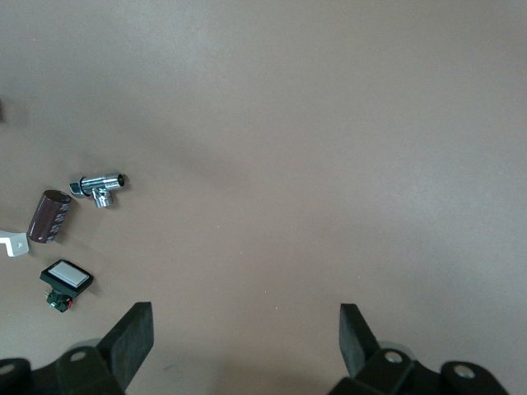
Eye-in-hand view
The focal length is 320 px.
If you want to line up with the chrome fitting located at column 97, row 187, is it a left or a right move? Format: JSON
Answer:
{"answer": "left"}
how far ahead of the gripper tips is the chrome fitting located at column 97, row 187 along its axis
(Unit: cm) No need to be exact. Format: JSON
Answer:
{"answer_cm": 21}
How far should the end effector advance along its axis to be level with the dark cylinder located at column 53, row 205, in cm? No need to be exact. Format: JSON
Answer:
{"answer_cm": 21}
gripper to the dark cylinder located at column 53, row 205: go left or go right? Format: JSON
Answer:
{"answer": "left"}
